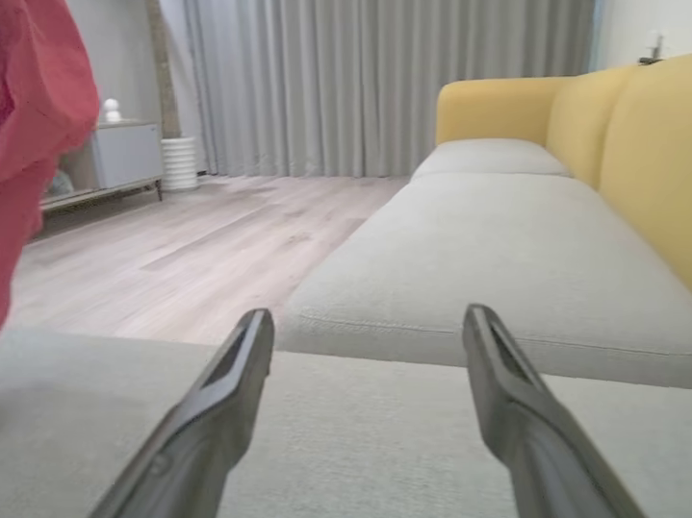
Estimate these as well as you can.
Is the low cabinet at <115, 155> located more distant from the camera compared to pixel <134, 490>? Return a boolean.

true

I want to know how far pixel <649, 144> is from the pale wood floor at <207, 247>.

166.2 cm

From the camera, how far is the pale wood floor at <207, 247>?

207.6 cm

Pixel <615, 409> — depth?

32.6 cm

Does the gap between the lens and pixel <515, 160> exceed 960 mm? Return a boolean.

true

